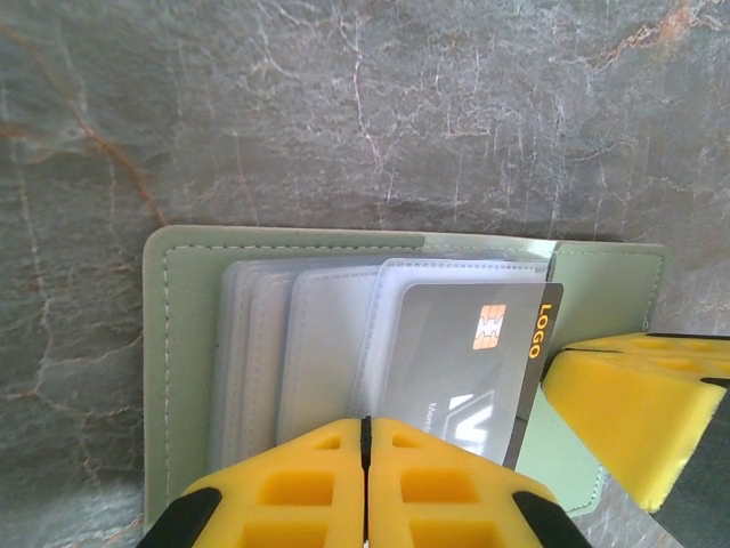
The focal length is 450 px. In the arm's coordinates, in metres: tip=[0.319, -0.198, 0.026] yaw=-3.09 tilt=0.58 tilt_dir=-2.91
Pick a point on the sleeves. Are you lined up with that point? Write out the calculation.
Sleeves: pixel (329, 354)
Going straight down, the gripper lands at: (330, 403)
Gap right in the image ≈ -0.005 m
Gap up in the image ≈ 0.019 m
Image right, in the arm's axes = (cos(yaw), sin(yaw)) = (cos(-3.09), sin(-3.09)) = (-0.999, -0.052)
Image up, in the arm's axes = (-sin(yaw), cos(yaw)) = (0.052, -0.999)
Move = gap right × image right + gap up × image up = -0.005 × (-0.999, -0.052) + 0.019 × (0.052, -0.999) = (0.006, -0.019) m
New position = tip + move = (0.319, -0.198) + (0.006, -0.019) = (0.325, -0.217) m
Length of the move = √(0.006² + (-0.019)²) = 0.01992 m
Lined up (within 0.02 m)? 0.01992 < 0.02, so yes
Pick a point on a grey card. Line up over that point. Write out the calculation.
Grey card: pixel (473, 360)
Going straight down, the gripper lands at: (330, 403)
Gap right in the image ≈ 0.032 m
Gap up in the image ≈ 0.007 m
Image right, in the arm's axes = (cos(yaw), sin(yaw)) = (cos(-3.09), sin(-3.09)) = (-0.999, -0.052)
Image up, in the arm's axes = (-sin(yaw), cos(yaw)) = (0.052, -0.999)
Move = gap right × image right + gap up × image up = 0.032 × (-0.999, -0.052) + 0.007 × (0.052, -0.999) = (-0.032, -0.009) m
New position = tip + move = (0.319, -0.198) + (-0.032, -0.009) = (0.287, -0.207) m
Length of the move = √((-0.032)² + (-0.009)²) = 0.033 m
Lined up already (within 0.02 m)? 0.033 ≥ 0.02, so no
